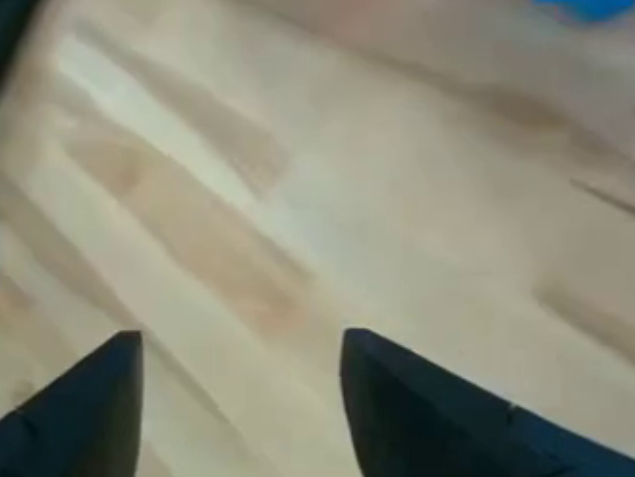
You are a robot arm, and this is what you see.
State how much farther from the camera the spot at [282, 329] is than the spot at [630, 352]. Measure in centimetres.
7
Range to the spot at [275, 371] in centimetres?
30
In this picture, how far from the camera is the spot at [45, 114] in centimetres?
43
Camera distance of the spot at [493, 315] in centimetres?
26
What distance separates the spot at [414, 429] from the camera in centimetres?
8
